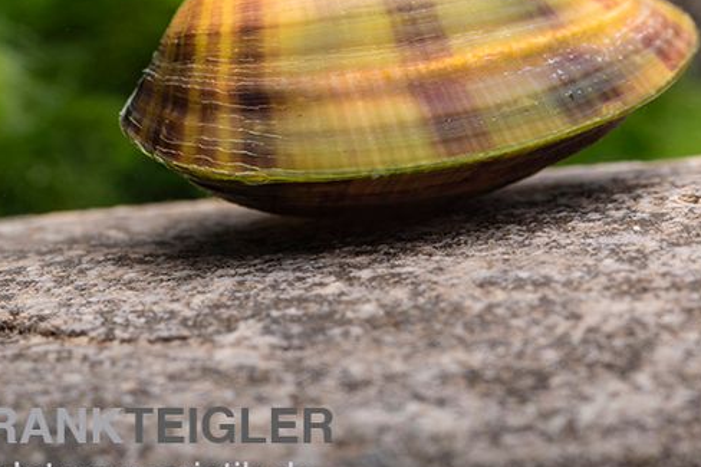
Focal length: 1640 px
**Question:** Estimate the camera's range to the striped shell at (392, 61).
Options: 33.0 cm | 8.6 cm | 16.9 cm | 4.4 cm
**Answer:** 8.6 cm

